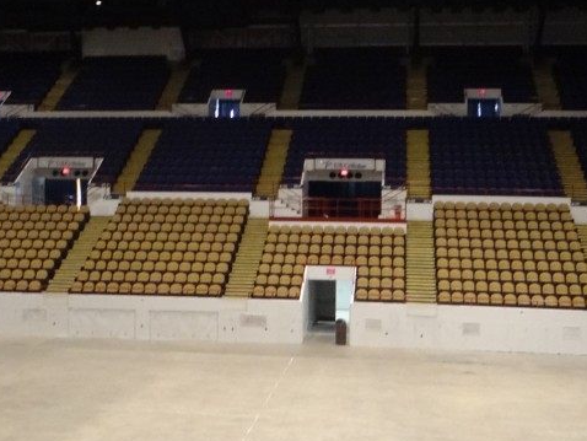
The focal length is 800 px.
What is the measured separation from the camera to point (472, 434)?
12.7 m

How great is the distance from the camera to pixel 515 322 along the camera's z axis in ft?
65.3

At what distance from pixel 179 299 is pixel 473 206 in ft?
30.8

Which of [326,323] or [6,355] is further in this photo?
[326,323]

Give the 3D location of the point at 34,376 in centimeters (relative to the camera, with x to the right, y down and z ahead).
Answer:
(-526, 317, 1605)

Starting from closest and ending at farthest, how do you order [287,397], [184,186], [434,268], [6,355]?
[287,397], [6,355], [434,268], [184,186]

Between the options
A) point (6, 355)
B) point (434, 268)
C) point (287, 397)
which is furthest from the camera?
point (434, 268)

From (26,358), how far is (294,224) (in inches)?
358

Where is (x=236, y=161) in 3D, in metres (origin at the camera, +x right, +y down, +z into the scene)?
(-1.99, -2.03, 27.48)

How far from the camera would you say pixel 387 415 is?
13.7 m

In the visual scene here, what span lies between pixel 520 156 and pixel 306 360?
1247cm

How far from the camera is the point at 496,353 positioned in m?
19.7

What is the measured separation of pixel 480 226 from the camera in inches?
921

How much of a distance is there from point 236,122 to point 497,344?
1408 centimetres

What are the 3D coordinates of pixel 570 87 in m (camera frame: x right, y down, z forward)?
(10.52, -5.08, 31.25)

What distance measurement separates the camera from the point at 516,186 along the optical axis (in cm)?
2542

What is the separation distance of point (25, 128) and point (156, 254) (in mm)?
11661

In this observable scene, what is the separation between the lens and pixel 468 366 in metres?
18.0

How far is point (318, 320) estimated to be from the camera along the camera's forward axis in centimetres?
2368

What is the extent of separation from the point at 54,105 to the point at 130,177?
731 centimetres

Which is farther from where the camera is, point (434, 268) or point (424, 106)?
point (424, 106)

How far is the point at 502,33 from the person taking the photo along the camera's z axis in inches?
1319

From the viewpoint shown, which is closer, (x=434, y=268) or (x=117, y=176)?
(x=434, y=268)
